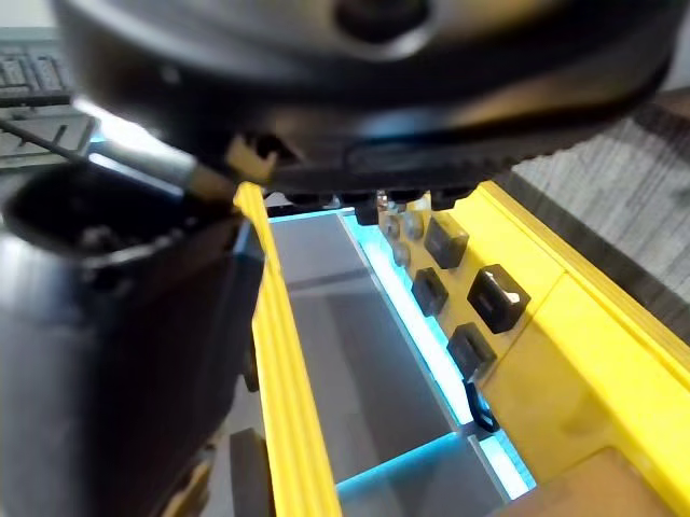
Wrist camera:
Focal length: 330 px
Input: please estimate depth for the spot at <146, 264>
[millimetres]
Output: Estimated at 45 millimeters.
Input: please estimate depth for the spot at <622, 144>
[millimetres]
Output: Estimated at 629 millimeters.
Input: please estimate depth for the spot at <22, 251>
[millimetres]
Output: Estimated at 36 millimeters.
